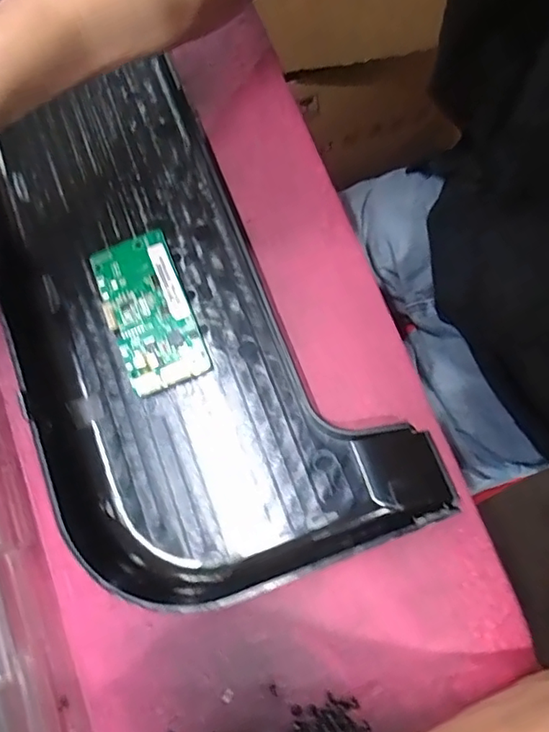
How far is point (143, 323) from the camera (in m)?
0.334
